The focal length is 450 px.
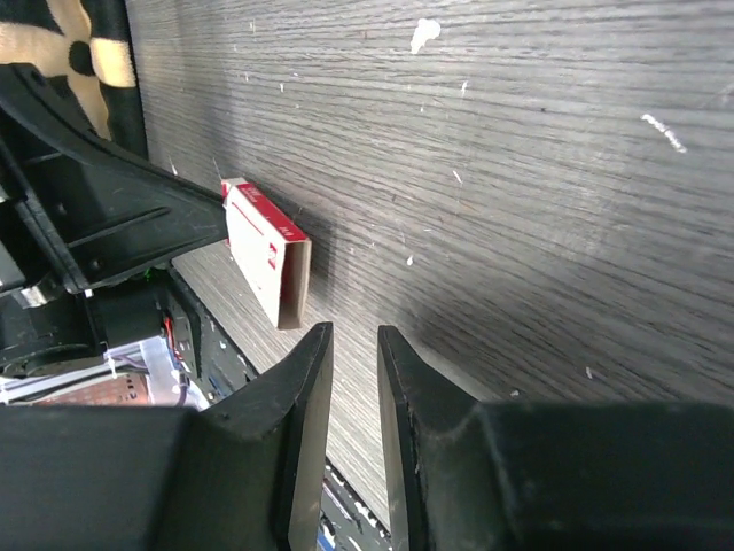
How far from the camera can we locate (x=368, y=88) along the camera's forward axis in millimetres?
139

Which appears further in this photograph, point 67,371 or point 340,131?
point 67,371

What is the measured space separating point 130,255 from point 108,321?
0.722 feet

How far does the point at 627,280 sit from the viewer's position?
0.290 ft

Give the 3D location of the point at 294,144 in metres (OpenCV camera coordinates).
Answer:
(-0.027, -0.056, 0.185)

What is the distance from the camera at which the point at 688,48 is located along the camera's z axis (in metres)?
0.072

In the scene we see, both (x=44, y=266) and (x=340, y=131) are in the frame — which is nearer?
(x=340, y=131)

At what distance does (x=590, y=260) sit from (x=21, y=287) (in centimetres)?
22.0

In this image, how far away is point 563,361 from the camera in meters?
0.105

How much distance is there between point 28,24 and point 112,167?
0.740 feet

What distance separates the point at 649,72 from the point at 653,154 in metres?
0.014

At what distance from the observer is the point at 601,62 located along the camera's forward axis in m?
0.083

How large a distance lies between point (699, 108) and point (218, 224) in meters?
0.205

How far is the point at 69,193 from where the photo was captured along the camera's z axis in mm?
206

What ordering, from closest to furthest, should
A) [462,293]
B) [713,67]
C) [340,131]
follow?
1. [713,67]
2. [462,293]
3. [340,131]

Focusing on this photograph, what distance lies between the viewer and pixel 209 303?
0.352 metres

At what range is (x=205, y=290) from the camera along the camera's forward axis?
1.155 ft

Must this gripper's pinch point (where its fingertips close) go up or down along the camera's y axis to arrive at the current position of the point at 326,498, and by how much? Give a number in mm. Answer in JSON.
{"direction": "down", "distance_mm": 101}

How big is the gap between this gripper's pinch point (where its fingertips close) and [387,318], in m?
0.016

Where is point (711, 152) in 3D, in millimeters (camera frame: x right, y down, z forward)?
(57, -21, 73)

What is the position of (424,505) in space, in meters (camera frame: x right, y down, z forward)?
(0.009, 0.031, 0.062)

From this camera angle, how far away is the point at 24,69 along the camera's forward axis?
20.0cm

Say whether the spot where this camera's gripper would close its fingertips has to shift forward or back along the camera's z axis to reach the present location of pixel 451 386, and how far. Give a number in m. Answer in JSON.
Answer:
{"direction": "back", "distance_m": 0.058}

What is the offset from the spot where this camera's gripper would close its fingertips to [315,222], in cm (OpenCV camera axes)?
(-1.6, -4.2, 3.5)

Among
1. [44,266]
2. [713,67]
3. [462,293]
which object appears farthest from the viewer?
[44,266]

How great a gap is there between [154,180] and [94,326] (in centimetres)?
25.2

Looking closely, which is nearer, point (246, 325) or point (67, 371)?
point (246, 325)
